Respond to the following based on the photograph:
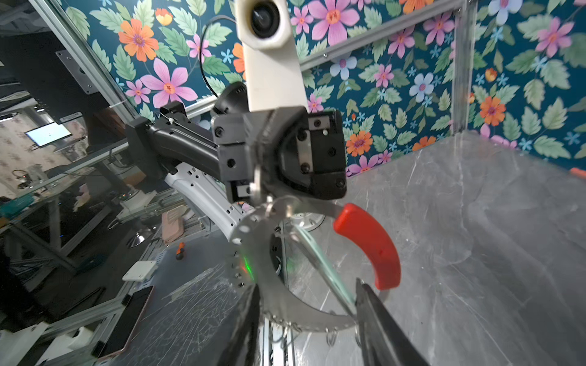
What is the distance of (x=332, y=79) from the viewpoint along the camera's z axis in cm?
65.8

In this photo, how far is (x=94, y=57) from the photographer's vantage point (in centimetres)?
53.0

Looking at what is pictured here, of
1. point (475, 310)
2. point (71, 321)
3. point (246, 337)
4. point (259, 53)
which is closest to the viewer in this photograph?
point (246, 337)

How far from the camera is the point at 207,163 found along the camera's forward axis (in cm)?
31.5

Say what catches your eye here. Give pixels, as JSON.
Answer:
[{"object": "keyring", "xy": [304, 318]}]

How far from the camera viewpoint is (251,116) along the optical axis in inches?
5.27

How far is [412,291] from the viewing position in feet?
1.315

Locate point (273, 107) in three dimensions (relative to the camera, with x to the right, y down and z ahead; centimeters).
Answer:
(-2.5, -4.9, 15.5)

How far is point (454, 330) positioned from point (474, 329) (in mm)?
29

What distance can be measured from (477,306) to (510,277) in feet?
0.272

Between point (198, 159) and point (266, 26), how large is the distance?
0.240 metres

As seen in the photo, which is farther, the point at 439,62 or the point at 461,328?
the point at 439,62

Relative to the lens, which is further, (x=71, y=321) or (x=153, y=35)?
(x=71, y=321)

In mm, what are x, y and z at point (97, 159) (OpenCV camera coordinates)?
(-709, -55, 693)

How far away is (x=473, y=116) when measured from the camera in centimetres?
72.2

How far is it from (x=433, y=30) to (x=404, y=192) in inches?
18.85

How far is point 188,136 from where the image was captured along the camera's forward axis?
1.056ft

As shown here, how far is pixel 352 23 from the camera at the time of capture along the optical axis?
59.3cm
